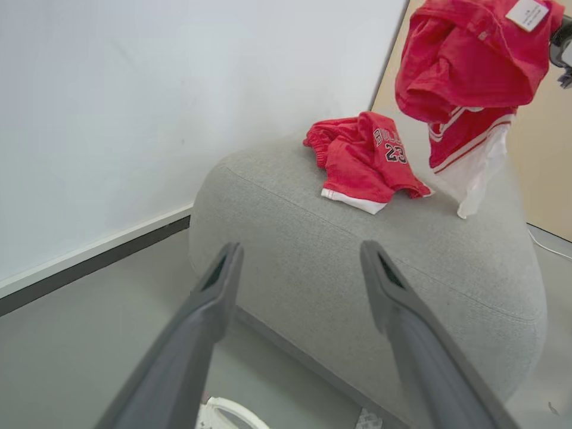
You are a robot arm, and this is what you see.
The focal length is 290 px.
The distance from the camera to the point at (x=298, y=325) comes out to 0.444 meters.
Between the point at (x=60, y=162) and the point at (x=328, y=260), the greater distance from the camera belongs to the point at (x=60, y=162).
The camera is separated from the point at (x=190, y=242) by 0.539 meters.
The distance from the camera to the point at (x=70, y=313) is 0.541 meters.
The point at (x=56, y=347) appears at a camera distance of 0.483 meters.
The distance from the camera to the point at (x=19, y=173) is 0.446 meters.
